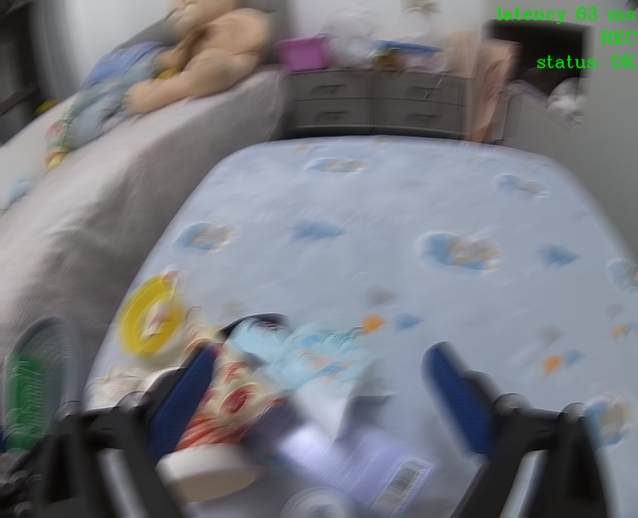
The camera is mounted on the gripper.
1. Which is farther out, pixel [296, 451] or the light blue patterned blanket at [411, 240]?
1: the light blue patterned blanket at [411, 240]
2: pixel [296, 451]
1
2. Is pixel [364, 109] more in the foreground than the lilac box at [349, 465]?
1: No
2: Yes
1
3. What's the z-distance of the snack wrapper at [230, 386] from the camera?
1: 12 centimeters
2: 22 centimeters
1
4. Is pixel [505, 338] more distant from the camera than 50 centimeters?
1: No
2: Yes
1
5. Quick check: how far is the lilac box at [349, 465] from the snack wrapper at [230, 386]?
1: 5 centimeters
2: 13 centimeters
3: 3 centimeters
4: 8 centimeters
4
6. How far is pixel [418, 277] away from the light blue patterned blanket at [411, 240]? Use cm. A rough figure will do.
5 centimeters
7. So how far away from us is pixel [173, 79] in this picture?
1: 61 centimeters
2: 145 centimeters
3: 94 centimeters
3
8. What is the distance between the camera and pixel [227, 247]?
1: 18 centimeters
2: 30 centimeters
2
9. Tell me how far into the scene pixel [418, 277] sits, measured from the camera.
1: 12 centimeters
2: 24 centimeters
2
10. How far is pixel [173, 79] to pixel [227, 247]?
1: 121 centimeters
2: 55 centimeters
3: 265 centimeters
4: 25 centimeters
1
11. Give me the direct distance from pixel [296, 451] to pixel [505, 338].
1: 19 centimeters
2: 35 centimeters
1
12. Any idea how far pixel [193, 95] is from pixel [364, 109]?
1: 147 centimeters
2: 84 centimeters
2
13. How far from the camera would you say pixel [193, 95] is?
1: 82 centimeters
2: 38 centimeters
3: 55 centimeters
1
